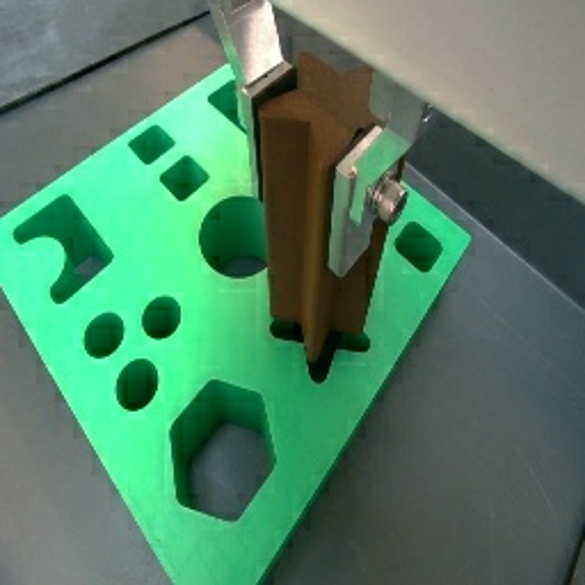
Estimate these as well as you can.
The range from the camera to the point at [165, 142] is 28 cm.
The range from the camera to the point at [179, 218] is 23 cm.
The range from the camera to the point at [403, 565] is 20 cm.
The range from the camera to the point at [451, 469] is 22 cm.
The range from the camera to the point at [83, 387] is 18 cm.
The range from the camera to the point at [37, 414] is 22 cm.
